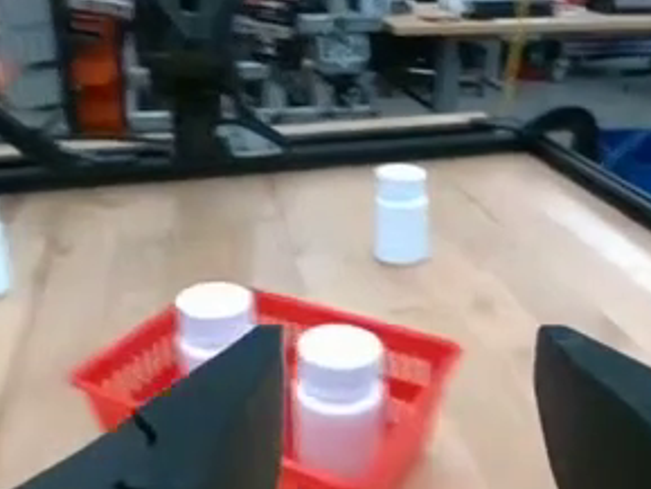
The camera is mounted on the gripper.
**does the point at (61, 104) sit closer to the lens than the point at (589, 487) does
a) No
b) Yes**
a

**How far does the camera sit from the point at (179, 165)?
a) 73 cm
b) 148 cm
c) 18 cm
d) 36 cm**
a

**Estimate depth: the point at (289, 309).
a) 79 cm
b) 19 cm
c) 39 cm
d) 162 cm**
c

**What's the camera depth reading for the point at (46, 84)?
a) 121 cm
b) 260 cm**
b

